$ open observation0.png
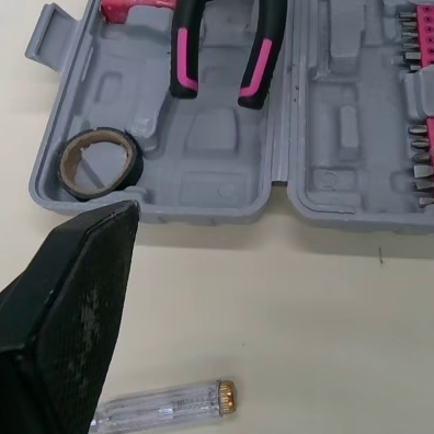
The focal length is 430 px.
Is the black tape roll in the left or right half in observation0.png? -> left
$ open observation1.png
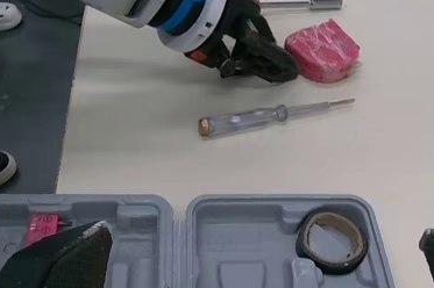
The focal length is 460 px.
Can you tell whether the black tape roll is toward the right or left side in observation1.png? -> right
